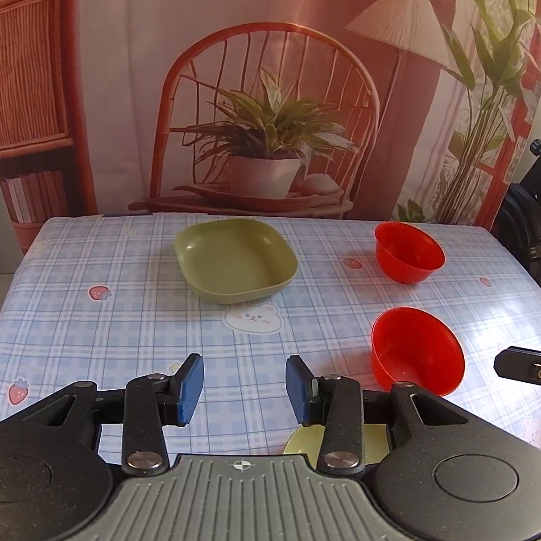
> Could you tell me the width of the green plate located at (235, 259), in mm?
Around 143mm.
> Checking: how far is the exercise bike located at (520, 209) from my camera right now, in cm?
Around 72.3cm.
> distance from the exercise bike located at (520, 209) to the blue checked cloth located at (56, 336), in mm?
Around 1147mm.
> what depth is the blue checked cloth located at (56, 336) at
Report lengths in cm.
Around 32.8cm.
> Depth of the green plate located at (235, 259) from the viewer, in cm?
Around 44.8cm.
